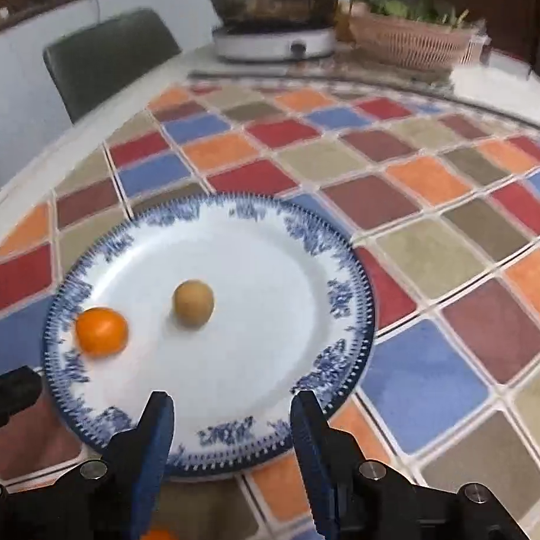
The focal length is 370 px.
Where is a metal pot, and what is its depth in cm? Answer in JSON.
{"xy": [274, 23], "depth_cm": 50.0}
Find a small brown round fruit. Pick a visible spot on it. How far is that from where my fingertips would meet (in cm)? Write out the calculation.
Where the fingertips would meet: pixel (234, 404), depth ~ 12.9 cm
Small brown round fruit: pixel (192, 302), depth ~ 21.6 cm
Forward = object depth - fingertip depth = 21.6 - 12.9 = 8.7 cm
Right of the fingertips ~ -2.4 cm
Down from the fingertips ~ -3.7 cm
Straight-line distance = sqrt(forward**2 + right**2 + down**2) = sqrt(8.7**2 + (-2.4)**2 + (-3.7)**2) = 9.8 cm
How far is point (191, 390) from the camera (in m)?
0.201
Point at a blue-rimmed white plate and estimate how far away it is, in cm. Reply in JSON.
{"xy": [322, 263], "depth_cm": 23.6}
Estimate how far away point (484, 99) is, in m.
0.423
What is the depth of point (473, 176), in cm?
29.4
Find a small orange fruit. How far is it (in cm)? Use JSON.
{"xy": [102, 331], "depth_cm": 20.9}
